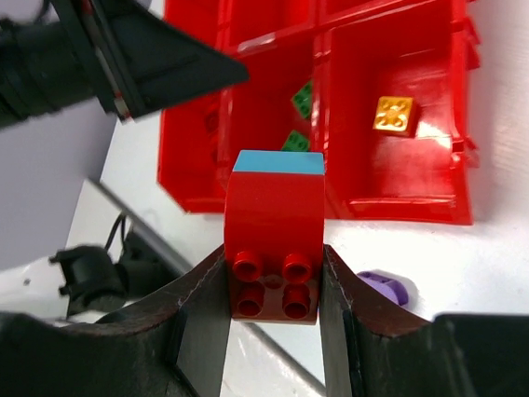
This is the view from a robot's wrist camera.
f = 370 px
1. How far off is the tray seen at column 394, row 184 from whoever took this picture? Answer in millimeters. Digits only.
363
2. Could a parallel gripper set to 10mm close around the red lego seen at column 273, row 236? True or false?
false
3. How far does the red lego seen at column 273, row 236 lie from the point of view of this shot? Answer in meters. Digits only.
0.119
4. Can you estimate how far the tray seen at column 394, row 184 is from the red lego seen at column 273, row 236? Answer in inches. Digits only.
10.6
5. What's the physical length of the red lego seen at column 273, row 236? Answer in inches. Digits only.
2.5
